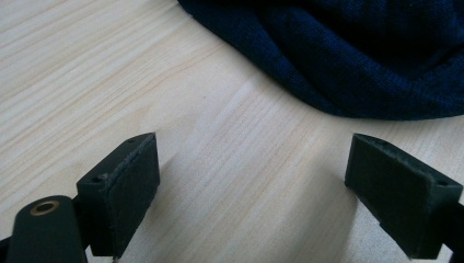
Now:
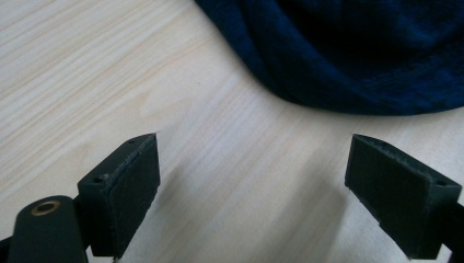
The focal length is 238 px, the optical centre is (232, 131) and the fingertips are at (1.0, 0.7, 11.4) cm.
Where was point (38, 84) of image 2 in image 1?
[29, 96]
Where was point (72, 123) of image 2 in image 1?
[64, 138]
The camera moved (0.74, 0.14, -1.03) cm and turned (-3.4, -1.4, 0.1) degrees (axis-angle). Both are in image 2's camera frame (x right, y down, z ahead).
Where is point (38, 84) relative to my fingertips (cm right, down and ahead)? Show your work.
Same point in image 1: (29, 96)
Lens distortion: small
Corrected for the turn = (29, 96) rotated by (3.4, 1.4, -0.1) degrees = (37, 83)
Disparity in x = 37 - 38 = -1 px, too small to triangulate
Depth ≈ 13.7 cm
Right of the camera = (x - centre x) * depth / focal length = (38 - 232) * 13.7 / 238 = -11.2 cm
Down from the camera = (y - centre y) * depth / focal length = (84 - 131) * 13.7 / 238 = -2.7 cm
From the fingertips = (right, down, depth) - fingertips = (-11.2, -2.7, 13.7) - (1.0, 0.7, 11.4) = (-12.2, -3.4, 2.3) cm
Would the fingertips close on that exact spot? no
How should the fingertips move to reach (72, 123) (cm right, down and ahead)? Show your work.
Same point in image 1: (64, 138)
Lens distortion: small
Corrected for the turn = (64, 138) rotated by (3.4, 1.4, -0.1) degrees = (73, 124)
Disparity in x = 73 - 72 = 1 px, too small to triangulate
Depth ≈ 12.7 cm
Right of the camera = (x - centre x) * depth / focal length = (72 - 232) * 12.7 / 238 = -8.5 cm
Down from the camera = (y - centre y) * depth / focal length = (123 - 131) * 12.7 / 238 = -0.4 cm
From the fingertips = (right, down, depth) - fingertips = (-8.5, -0.4, 12.7) - (1.0, 0.7, 11.4) = (-9.5, -1.1, 1.3) cm
Would the fingertips close on that exact spot? no
